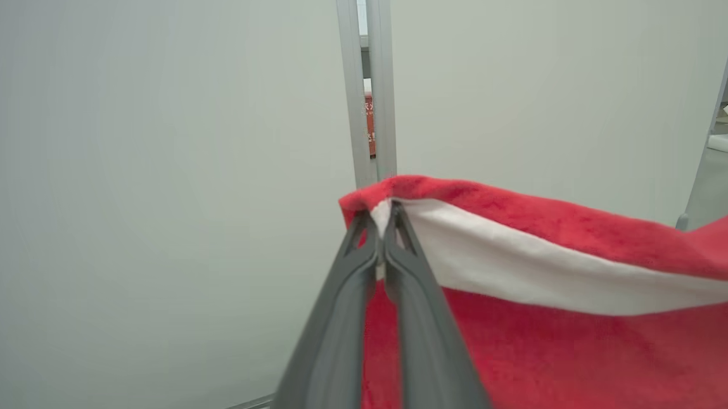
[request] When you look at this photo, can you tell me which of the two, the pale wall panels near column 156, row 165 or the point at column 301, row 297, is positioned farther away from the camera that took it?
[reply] Looks like the point at column 301, row 297.
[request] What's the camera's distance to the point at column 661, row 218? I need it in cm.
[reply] About 81.4 centimeters from the camera.
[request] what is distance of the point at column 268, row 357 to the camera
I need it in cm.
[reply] Roughly 63.9 centimeters from the viewpoint.
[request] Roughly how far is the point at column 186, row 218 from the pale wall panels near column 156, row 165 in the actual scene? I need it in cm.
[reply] Looks like 9.4 centimeters.
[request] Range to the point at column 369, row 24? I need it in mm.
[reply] Maybe 463 millimeters.
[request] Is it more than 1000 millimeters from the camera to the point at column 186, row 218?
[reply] No.
